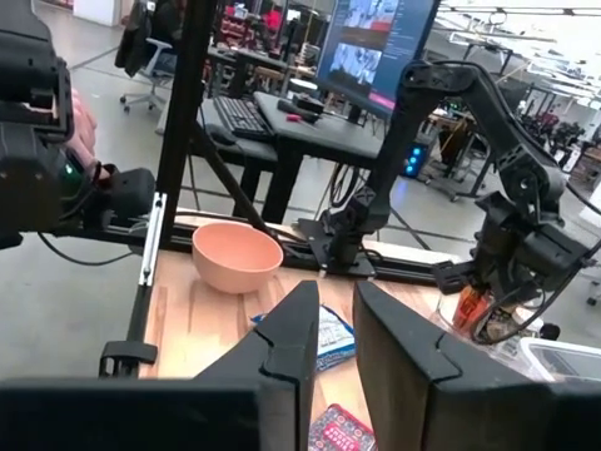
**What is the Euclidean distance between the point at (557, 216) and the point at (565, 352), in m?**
distance from the point at (557, 216) to the point at (565, 352) is roughly 0.180 metres

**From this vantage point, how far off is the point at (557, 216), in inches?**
From where the picture was taken, the point at (557, 216) is about 21.8 inches away.

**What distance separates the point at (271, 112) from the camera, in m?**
The distance from the camera to the point at (271, 112) is 1.400 metres.

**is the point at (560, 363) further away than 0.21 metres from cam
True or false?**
true

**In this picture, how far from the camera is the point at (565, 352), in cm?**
From the viewpoint of this photo, the point at (565, 352) is 52.7 centimetres away.

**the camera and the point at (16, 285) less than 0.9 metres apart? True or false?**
false

